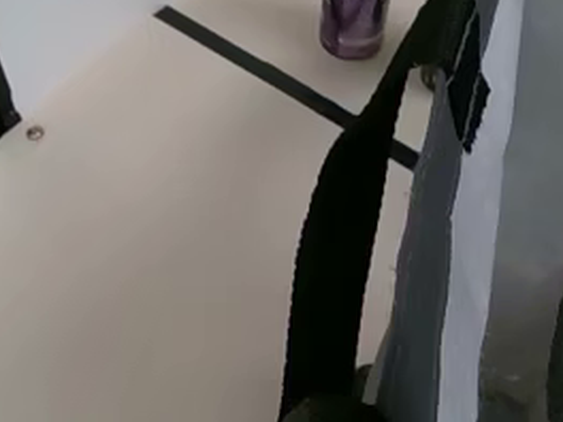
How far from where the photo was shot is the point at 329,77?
71.3 cm

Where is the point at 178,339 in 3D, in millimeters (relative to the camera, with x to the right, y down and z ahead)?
(-72, 90, 581)

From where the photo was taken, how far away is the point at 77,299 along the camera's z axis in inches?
23.51

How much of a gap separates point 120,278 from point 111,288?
0.033 ft

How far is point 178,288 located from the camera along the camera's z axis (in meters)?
0.603

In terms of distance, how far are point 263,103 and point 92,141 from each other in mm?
142

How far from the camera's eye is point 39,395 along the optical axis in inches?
21.97

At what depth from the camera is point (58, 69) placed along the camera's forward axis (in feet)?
2.268

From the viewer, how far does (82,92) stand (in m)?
0.701

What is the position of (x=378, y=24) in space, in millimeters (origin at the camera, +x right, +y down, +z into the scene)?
(82, -157, 703)

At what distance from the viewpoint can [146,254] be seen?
617mm

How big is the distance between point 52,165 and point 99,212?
0.060 m

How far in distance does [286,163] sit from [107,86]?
16.9 centimetres

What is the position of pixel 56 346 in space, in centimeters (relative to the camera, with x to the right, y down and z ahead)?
(-15.5, 9.4, 57.7)

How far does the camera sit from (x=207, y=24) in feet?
2.446

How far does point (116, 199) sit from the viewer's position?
644mm
